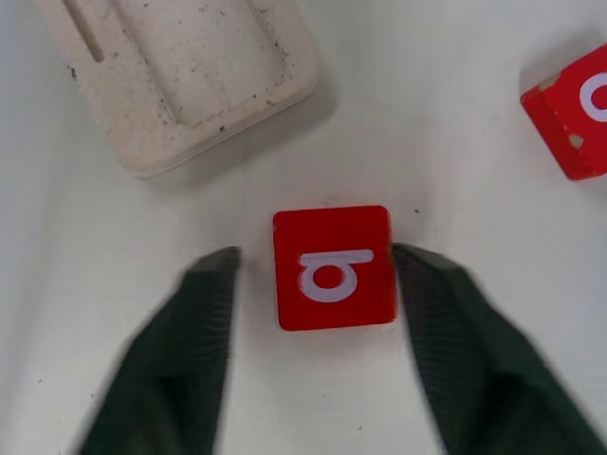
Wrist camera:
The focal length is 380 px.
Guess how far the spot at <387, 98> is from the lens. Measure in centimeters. 10.9
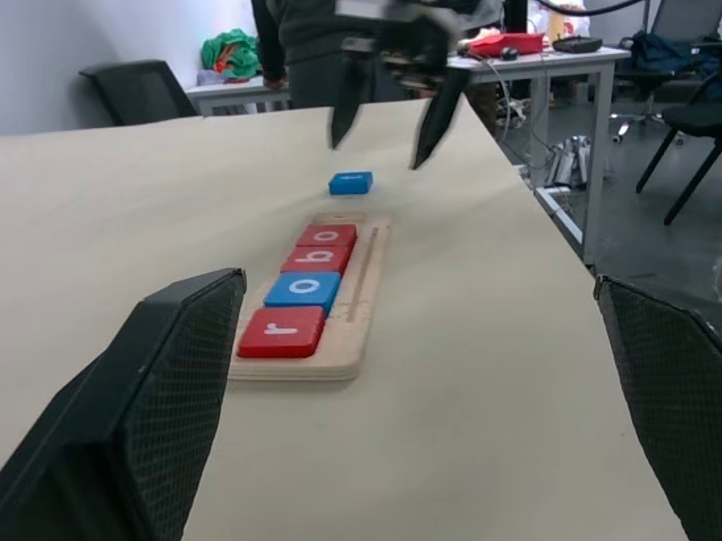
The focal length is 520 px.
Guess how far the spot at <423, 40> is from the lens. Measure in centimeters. 34.1
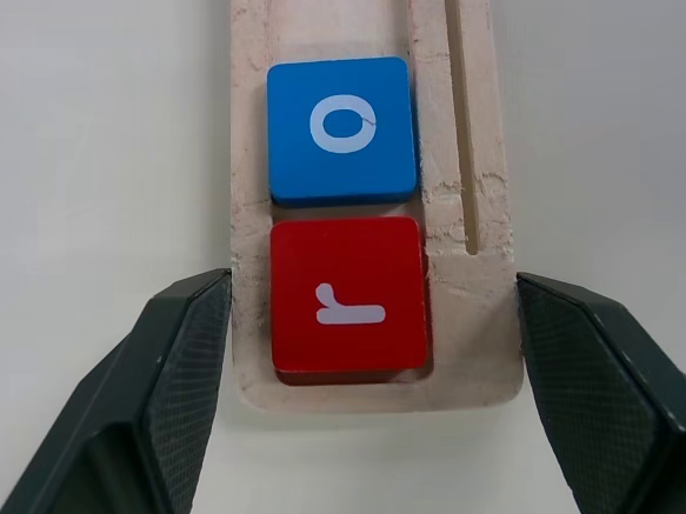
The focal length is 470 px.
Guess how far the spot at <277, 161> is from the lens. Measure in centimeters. 10.0
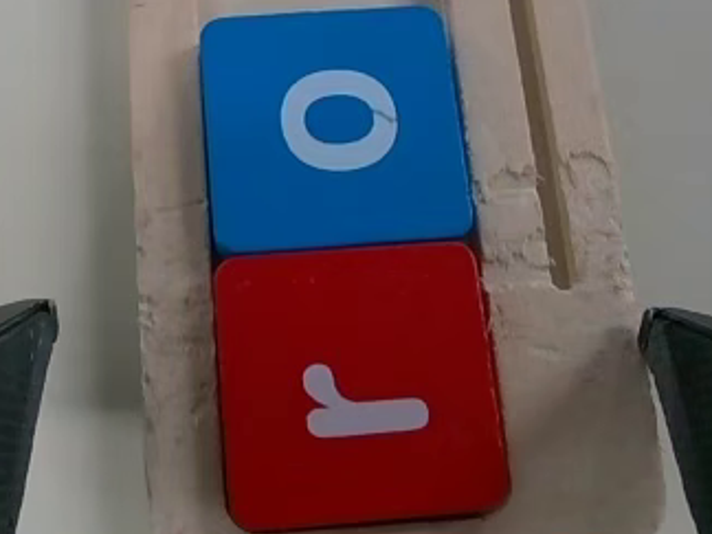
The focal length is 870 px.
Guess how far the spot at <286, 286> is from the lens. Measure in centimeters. 9.8
